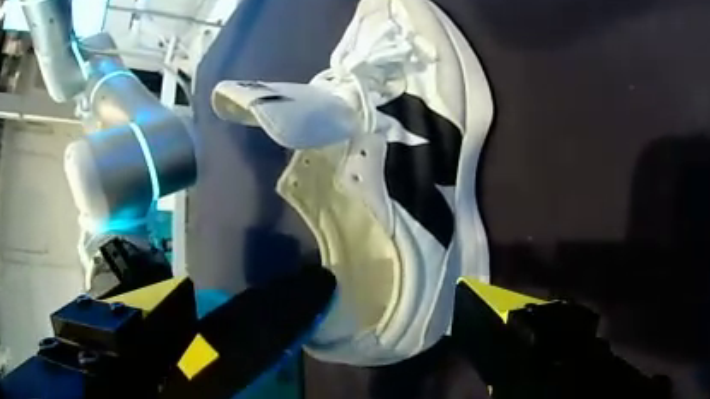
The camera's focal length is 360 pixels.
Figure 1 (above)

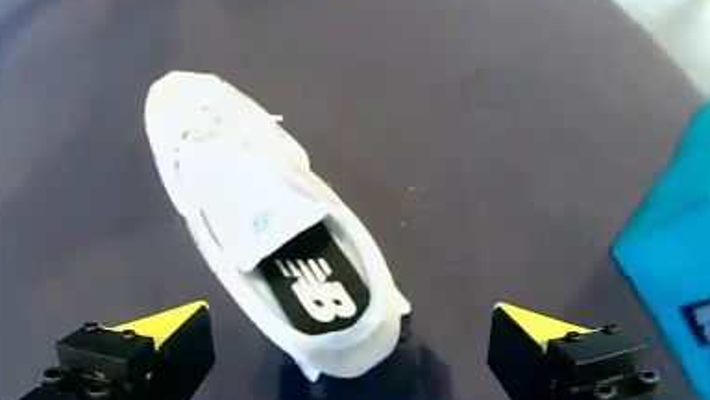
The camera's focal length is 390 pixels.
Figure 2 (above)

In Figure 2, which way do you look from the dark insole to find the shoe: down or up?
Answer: up
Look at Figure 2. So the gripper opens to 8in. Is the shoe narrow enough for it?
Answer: yes
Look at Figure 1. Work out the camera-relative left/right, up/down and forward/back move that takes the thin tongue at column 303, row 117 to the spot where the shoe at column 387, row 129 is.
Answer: 1.9in to the right, 0.2in down and 1.2in forward
